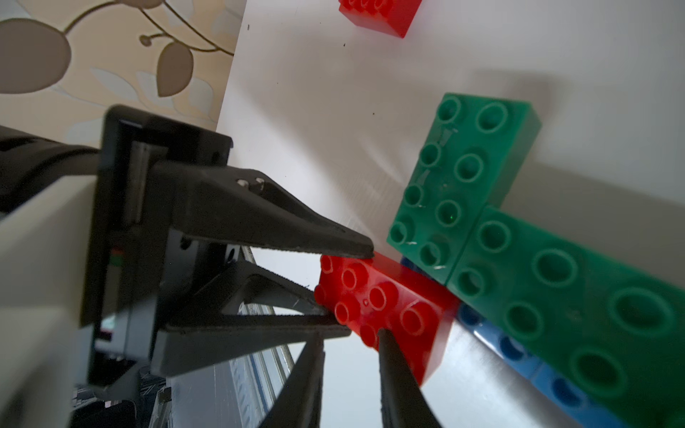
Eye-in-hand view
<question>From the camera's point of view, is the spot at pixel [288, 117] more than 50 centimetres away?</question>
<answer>Nope</answer>
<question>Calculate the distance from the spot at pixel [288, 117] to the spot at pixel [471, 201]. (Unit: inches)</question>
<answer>~8.4 inches</answer>
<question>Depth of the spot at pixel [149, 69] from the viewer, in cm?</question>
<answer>~47.7 centimetres</answer>
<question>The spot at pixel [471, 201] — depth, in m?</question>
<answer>~0.088 metres</answer>
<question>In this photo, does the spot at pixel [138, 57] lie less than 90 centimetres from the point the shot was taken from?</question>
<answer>Yep</answer>
